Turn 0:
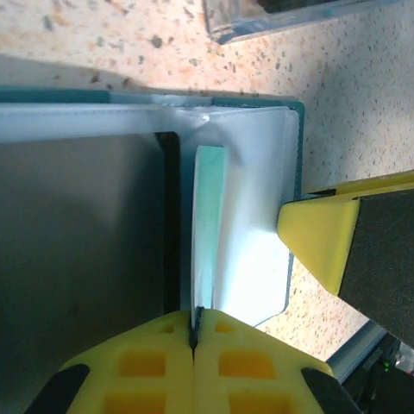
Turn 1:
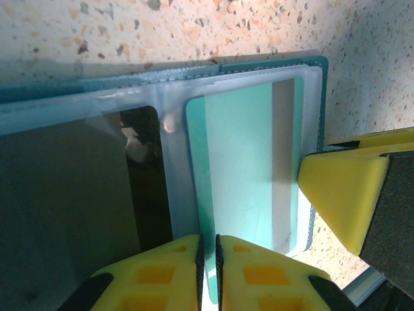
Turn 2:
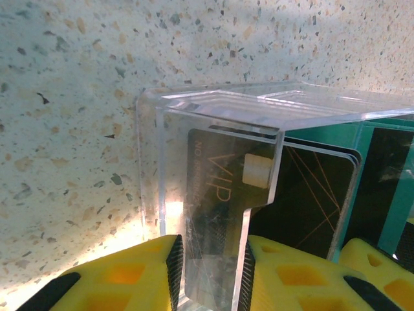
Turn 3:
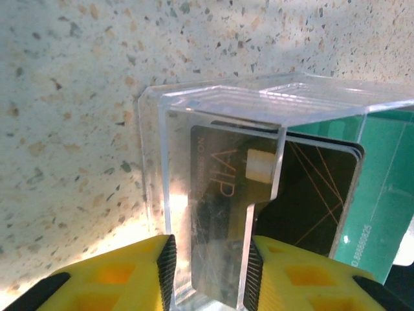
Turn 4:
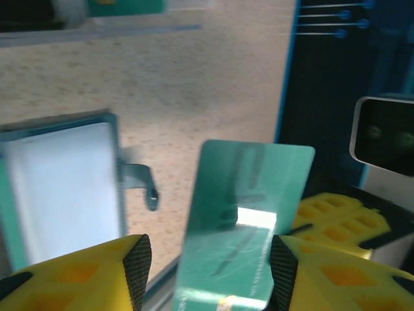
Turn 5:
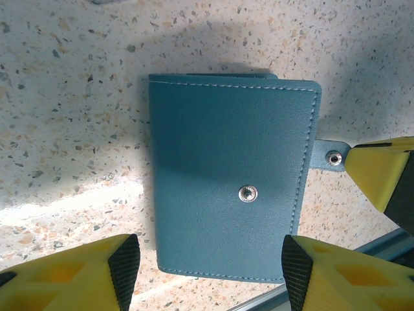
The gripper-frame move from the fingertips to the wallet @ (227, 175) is 0.7 cm right, 0.9 cm up and 3.6 cm forward.
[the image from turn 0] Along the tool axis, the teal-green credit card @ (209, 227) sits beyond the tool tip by 1.9 cm.
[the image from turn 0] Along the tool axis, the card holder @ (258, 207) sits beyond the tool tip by 5.5 cm.
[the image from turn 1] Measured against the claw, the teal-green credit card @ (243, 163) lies right.
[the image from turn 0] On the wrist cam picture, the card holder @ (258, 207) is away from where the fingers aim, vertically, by 1.0 cm up.
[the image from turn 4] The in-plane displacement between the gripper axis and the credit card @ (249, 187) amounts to 1.5 cm right and 1.6 cm up.
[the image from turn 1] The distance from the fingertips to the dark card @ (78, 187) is 5.1 cm.
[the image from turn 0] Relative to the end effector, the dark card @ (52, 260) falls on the left.
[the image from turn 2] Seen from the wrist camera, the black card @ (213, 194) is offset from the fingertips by 0.1 cm right.
